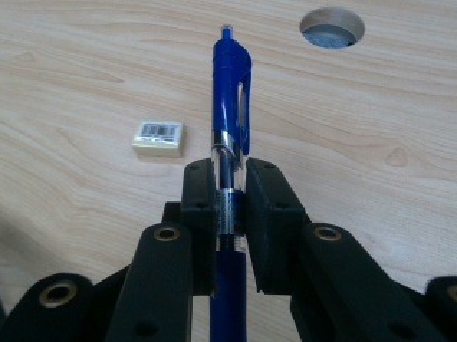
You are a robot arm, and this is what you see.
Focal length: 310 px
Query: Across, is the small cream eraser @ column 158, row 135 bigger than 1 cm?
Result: yep
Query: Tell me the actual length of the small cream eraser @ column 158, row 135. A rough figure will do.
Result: 3 cm
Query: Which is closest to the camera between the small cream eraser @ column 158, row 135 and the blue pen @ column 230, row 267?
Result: the blue pen
